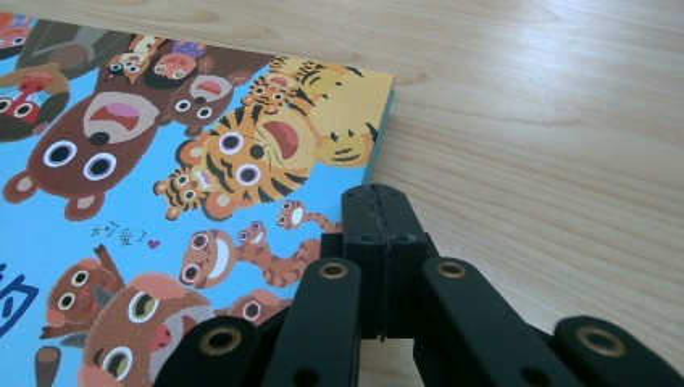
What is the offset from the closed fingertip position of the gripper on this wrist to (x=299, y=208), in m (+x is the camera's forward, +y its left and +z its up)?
(-0.008, 0.021, 0.004)

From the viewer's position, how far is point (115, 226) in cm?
10.6

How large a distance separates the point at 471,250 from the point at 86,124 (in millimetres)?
159

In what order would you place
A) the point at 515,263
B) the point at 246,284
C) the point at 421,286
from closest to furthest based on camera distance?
1. the point at 421,286
2. the point at 246,284
3. the point at 515,263

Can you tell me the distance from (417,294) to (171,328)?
0.06m

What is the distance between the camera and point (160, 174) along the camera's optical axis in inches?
5.12

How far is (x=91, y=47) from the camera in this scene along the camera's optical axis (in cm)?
16.6

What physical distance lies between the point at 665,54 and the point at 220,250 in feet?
0.63

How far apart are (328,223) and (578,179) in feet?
0.31

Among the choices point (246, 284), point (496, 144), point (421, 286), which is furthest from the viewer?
point (496, 144)

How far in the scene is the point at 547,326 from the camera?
0.344ft

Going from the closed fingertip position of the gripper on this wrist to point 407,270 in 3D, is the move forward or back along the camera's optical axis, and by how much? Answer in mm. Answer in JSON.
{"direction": "back", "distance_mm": 36}

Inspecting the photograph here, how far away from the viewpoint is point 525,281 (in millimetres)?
111

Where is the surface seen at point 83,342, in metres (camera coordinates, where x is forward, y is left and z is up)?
(0.101, 0.075, -0.043)

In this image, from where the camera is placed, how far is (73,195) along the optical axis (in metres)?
0.12

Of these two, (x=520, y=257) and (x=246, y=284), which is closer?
(x=246, y=284)

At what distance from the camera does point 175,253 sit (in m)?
0.10

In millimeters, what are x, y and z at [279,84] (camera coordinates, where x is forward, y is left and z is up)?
(148, 26, 46)

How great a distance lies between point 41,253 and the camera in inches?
4.01

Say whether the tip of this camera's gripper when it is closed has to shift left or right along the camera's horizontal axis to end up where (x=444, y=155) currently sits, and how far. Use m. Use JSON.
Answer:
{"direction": "right", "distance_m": 0.031}

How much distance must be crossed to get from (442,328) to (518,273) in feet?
0.22

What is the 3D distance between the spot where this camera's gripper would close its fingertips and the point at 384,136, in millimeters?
44

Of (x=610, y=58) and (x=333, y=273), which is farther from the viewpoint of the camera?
(x=610, y=58)

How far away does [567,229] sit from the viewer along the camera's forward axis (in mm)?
118

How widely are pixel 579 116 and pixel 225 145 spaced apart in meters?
0.14

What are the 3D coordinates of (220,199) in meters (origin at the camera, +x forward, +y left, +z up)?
(0.126, 0.043, -0.002)

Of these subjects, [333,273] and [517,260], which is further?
[517,260]
